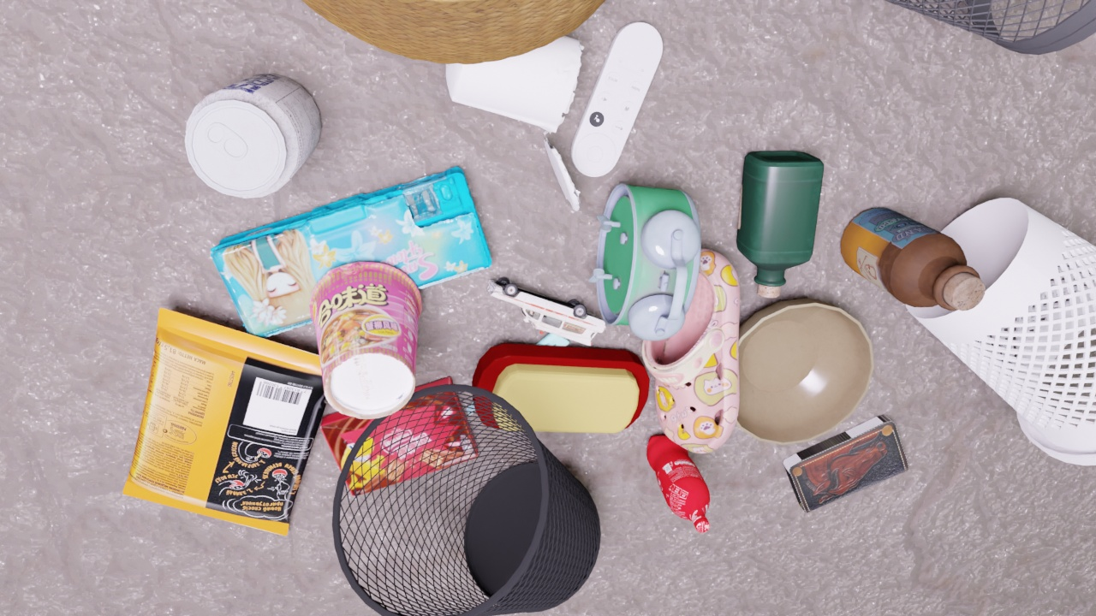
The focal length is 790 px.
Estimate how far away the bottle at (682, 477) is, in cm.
76.2
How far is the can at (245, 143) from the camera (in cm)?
59.9
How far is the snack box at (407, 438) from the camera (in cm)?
77.5
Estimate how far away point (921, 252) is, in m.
0.66
